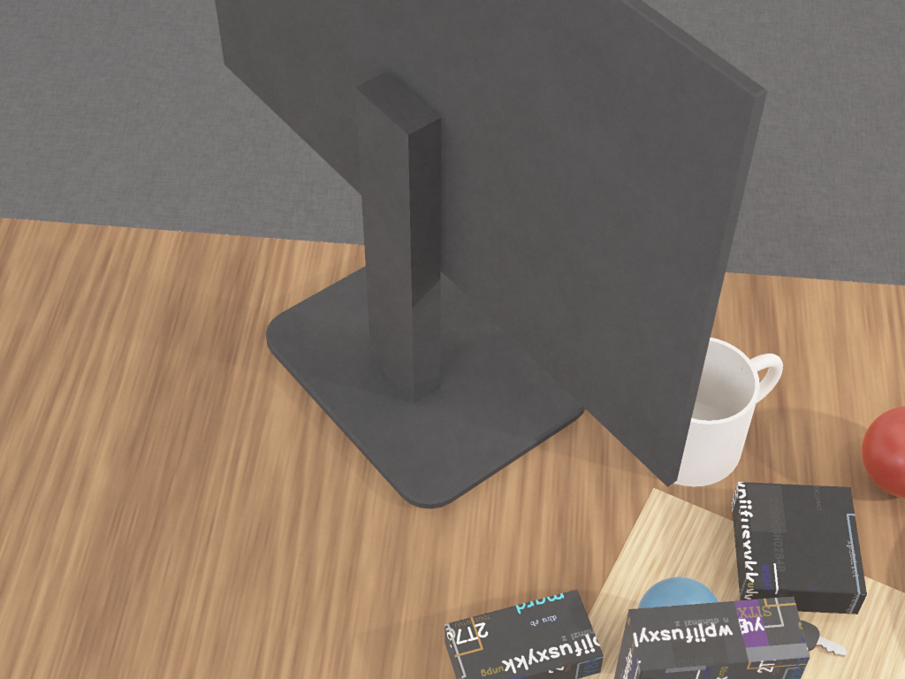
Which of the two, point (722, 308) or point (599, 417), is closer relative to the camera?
point (599, 417)

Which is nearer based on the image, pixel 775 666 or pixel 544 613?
pixel 775 666

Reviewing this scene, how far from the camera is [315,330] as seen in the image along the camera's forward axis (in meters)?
1.110

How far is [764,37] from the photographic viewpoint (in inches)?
102.95

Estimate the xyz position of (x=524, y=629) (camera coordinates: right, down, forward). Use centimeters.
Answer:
(4.7, 19.0, 92.8)

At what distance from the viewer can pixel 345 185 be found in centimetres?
236.0

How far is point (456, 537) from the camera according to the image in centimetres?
100.3

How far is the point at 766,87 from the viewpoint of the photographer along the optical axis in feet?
8.284

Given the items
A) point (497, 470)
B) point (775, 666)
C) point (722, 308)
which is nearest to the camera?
point (775, 666)

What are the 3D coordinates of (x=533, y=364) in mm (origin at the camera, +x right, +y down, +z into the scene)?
(62, 19, 1090)

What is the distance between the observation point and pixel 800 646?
29.46 inches

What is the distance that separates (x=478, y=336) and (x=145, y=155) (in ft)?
4.716

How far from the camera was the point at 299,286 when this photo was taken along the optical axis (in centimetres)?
115.3

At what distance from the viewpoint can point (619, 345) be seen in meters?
0.828

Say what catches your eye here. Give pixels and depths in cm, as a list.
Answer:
- monitor (520, 207): 84.4 cm

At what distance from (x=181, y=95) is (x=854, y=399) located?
1689 millimetres

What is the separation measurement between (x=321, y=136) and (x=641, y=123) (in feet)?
1.244

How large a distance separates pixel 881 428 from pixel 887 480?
37 millimetres
